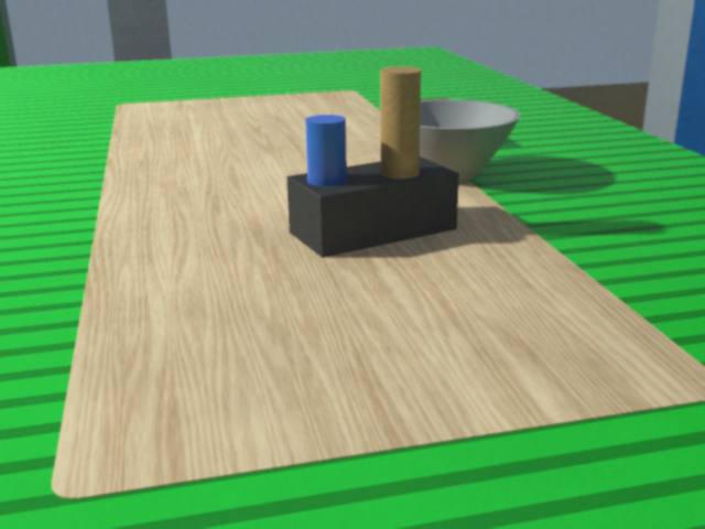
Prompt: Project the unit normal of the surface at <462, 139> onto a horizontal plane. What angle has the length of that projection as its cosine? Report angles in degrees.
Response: 26

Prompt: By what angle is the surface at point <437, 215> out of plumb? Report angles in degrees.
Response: 0

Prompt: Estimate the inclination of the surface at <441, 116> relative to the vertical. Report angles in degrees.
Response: 29

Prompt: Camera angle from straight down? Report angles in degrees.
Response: 67

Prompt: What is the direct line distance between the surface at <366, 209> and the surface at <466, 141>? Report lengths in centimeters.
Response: 12

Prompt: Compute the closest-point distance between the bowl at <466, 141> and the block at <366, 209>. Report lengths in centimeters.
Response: 3

